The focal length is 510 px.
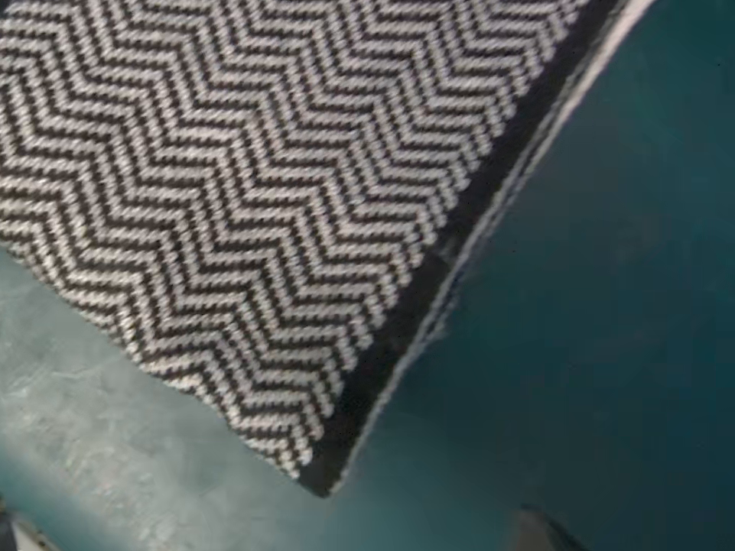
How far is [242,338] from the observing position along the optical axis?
21.6 cm

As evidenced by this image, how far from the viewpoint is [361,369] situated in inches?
8.98

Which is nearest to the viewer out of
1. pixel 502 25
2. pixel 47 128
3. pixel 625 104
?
pixel 47 128

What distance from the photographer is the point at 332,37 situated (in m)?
0.238

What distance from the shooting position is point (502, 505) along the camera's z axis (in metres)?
0.271

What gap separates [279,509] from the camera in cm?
24.2

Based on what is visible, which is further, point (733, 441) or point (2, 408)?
point (733, 441)

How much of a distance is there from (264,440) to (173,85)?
15.1 centimetres

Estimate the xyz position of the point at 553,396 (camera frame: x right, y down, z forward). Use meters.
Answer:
(0.086, 0.054, 0.281)

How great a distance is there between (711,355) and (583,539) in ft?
0.354

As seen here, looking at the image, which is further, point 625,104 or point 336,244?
point 625,104

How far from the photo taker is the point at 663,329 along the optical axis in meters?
0.300

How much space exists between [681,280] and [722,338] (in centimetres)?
3.4

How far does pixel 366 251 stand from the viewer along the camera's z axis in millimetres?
234

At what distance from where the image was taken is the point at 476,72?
0.841 feet

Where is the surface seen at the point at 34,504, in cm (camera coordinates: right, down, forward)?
(-15.3, 9.9, 21.1)

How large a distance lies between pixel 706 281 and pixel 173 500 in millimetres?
285

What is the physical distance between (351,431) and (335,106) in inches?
5.28

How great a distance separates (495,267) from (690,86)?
0.468 feet

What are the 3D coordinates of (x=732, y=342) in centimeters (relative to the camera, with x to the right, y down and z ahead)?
(17.6, 3.1, 31.0)

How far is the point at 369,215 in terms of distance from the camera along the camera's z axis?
0.773ft

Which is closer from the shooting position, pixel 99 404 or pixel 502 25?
pixel 99 404

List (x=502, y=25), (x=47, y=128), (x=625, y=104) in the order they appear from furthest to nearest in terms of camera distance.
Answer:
1. (x=625, y=104)
2. (x=502, y=25)
3. (x=47, y=128)
